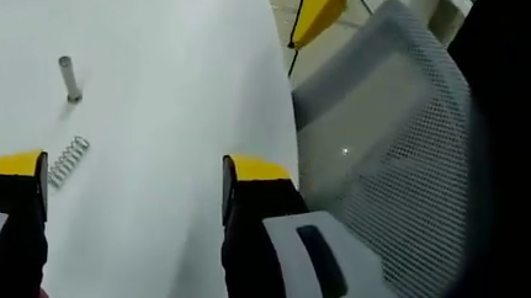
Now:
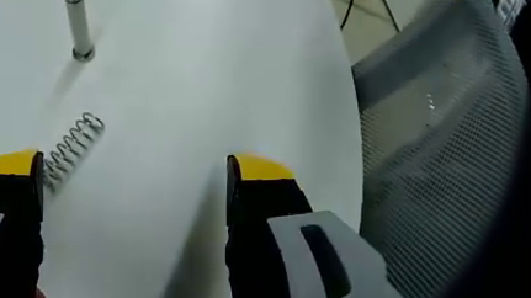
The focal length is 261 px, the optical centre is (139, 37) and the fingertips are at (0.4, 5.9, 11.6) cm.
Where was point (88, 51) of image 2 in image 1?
[77, 96]
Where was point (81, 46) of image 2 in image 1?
[72, 93]
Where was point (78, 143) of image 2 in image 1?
[69, 159]
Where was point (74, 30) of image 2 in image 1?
[67, 83]
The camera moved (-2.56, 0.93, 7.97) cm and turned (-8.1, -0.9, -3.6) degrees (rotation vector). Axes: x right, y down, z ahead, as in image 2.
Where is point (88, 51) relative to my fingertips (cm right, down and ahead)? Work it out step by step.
Same point in image 1: (77, 96)
Lens distortion: small
Without the rotation = (77, 96) rotated by (8.1, 0.9, 3.6) degrees = (80, 54)
Shift in x = 80 - 88 = -8 px, too small to triangulate
Depth by eye ≈ 18.8 cm
Right of the camera = (x - centre x) * depth / focal length = (88 - 139) * 18.8 / 261 = -3.7 cm
Down from the camera = (y - centre y) * depth / focal length = (51 - 37) * 18.8 / 261 = 1.0 cm
From the fingertips = (right, down, depth) - fingertips = (-3.7, 1.0, 18.8) - (0.4, 5.9, 11.6) = (-4.1, -4.9, 7.2) cm
Between the fingers? no
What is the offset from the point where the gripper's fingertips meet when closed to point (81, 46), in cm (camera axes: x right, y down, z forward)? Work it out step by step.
Same point in image 1: (72, 93)
Lens distortion: small
Without the rotation = (72, 93) rotated by (8.1, 0.9, 3.6) degrees = (75, 51)
Shift in x = 75 - 81 = -6 px, too small to triangulate
Depth by eye ≈ 18.1 cm
Right of the camera = (x - centre x) * depth / focal length = (81 - 139) * 18.1 / 261 = -4.0 cm
Down from the camera = (y - centre y) * depth / focal length = (46 - 37) * 18.1 / 261 = 0.6 cm
From the fingertips = (right, down, depth) - fingertips = (-4.0, 0.6, 18.1) - (0.4, 5.9, 11.6) = (-4.4, -5.3, 6.5) cm
Between the fingers? no
